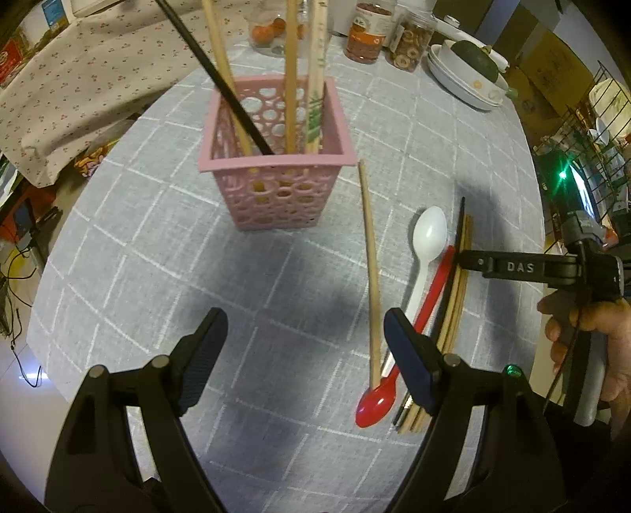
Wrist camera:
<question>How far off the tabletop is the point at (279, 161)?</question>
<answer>Roughly 4 in</answer>
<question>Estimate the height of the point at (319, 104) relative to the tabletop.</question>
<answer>Roughly 3 in</answer>
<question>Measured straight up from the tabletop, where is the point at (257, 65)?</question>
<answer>Roughly 0 in</answer>
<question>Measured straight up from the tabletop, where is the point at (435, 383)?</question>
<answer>Roughly 5 in</answer>
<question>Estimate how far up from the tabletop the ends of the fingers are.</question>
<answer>Roughly 2 in</answer>
